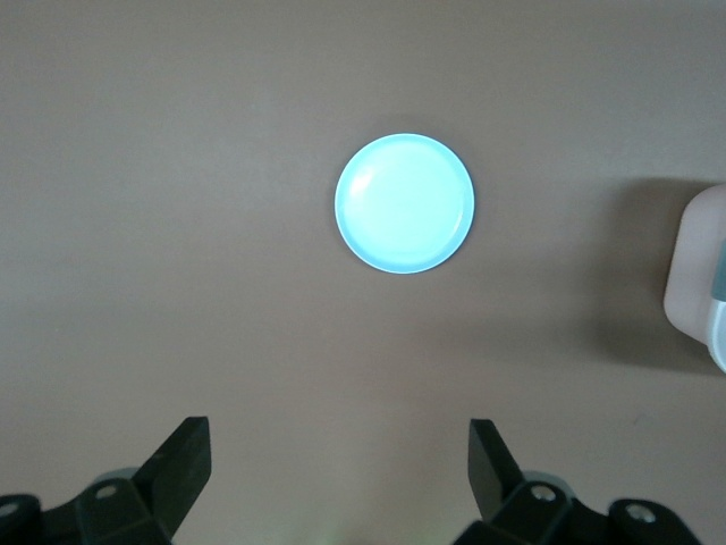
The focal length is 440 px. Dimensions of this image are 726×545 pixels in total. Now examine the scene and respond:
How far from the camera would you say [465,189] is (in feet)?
1.911

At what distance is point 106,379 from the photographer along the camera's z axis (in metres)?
0.685

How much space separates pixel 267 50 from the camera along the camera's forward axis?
590 millimetres

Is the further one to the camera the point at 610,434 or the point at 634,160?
the point at 610,434

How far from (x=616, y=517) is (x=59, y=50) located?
0.802m

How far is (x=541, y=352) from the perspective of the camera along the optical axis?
0.620 m

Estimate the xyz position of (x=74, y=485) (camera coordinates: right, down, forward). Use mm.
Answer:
(-482, 343, 719)

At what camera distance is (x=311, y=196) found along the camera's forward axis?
2.019 ft

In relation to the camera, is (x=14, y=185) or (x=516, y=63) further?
(x=14, y=185)

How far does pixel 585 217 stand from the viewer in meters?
0.588

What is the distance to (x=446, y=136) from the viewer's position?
0.588 m

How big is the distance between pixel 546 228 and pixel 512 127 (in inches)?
5.61

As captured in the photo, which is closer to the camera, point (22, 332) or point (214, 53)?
point (214, 53)

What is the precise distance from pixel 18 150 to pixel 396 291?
1.937 ft

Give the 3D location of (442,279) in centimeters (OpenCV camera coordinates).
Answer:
(10.7, 0.3, 61.7)

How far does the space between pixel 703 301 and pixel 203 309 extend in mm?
644

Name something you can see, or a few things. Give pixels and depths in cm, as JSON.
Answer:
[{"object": "blue plate", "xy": [405, 203], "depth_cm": 60.1}]

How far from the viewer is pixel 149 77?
1.998 ft
